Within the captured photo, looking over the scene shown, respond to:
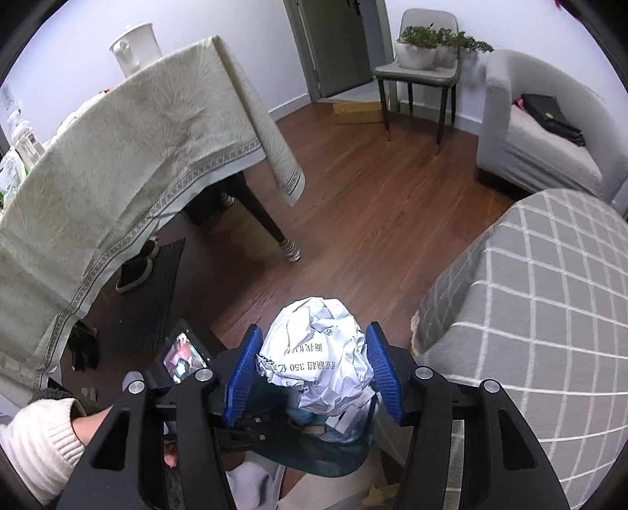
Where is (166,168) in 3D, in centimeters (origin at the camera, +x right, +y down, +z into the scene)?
(-26.7, -17.4, 35.4)

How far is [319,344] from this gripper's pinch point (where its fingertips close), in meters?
0.03

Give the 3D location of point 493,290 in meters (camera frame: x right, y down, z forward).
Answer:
(0.119, 0.017, 0.127)

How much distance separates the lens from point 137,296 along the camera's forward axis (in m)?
0.93

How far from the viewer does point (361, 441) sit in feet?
1.53

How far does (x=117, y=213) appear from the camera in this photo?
31.1 cm

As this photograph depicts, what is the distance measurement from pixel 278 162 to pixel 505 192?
3.370ft

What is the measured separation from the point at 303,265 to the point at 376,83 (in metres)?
2.39

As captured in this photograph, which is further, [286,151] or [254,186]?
[254,186]

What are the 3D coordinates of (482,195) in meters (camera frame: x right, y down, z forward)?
(0.740, -0.300, 0.833)

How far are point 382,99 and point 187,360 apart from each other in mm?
1372

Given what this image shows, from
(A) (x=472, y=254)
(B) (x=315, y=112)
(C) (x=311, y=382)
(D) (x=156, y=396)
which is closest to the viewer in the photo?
(D) (x=156, y=396)

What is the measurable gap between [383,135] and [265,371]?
1472mm

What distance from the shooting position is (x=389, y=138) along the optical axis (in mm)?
1208

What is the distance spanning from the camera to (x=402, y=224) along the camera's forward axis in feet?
2.75

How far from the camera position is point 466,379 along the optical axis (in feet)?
0.34

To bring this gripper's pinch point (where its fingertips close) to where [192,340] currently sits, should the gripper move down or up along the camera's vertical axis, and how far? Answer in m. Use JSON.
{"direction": "down", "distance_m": 0.032}

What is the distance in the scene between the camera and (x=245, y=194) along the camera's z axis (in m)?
0.61

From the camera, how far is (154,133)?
0.983 ft

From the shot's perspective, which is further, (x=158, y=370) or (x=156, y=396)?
(x=158, y=370)

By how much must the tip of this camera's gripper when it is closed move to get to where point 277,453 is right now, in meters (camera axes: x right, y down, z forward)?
(-0.062, 0.282, 0.181)

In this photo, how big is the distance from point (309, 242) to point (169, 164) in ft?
1.94

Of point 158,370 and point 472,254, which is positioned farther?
point 472,254

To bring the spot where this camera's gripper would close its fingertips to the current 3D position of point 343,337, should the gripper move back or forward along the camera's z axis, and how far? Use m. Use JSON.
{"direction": "back", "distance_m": 0.028}

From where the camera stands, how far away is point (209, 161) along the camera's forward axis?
40.2cm

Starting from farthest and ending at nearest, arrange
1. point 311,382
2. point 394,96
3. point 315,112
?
point 315,112, point 394,96, point 311,382

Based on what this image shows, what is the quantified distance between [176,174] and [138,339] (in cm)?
80.3
